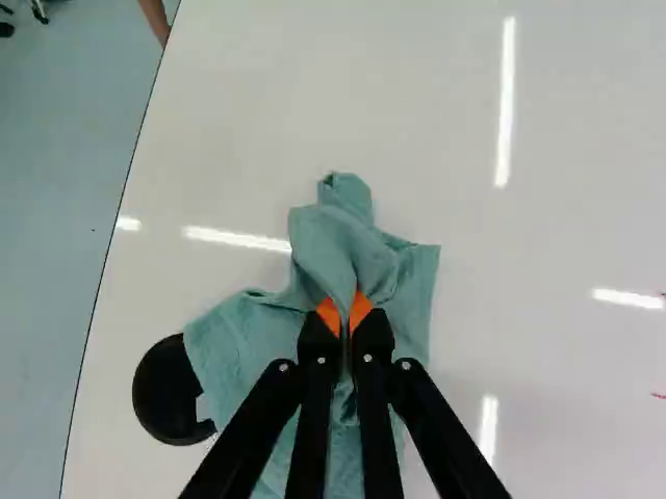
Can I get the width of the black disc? 5.7 cm.
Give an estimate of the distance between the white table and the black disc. 35.1 cm.
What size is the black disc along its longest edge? 8.1 cm.
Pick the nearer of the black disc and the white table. The black disc.
